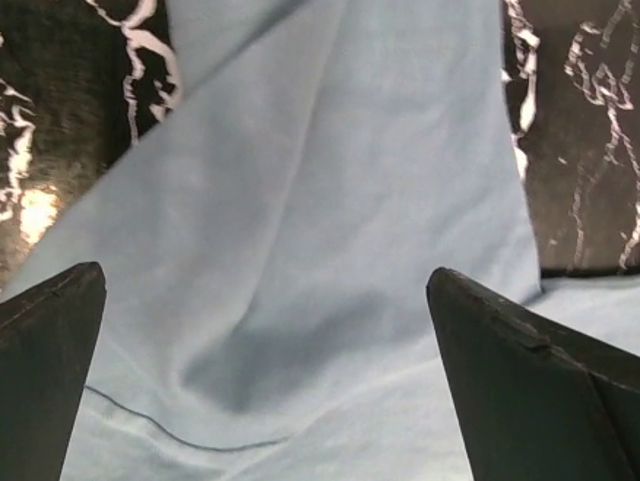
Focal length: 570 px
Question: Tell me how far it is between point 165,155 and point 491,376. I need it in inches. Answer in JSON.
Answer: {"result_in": 4.9}

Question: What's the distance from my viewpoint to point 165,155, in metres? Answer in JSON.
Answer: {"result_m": 0.186}

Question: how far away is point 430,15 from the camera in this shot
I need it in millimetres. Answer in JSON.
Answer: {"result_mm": 201}

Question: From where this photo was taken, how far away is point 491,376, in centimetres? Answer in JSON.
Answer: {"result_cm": 11.3}

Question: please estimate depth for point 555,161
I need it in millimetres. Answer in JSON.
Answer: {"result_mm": 229}

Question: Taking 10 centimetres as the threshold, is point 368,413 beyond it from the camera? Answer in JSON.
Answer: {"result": true}

